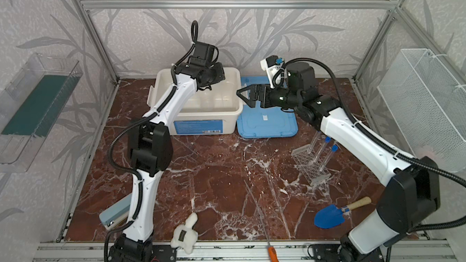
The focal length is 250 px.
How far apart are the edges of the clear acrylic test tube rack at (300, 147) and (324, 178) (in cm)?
13.2
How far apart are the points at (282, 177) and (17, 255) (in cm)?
82.4
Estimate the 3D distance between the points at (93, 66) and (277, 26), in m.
0.808
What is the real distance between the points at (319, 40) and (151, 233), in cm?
98.4
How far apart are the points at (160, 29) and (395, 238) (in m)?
1.021
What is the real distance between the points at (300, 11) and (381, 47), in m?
0.400
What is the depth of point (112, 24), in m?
1.054
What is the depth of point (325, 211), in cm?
86.1
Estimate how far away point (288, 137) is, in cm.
103.0
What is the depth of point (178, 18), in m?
1.042
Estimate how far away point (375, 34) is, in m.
1.099
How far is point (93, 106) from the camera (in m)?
1.102
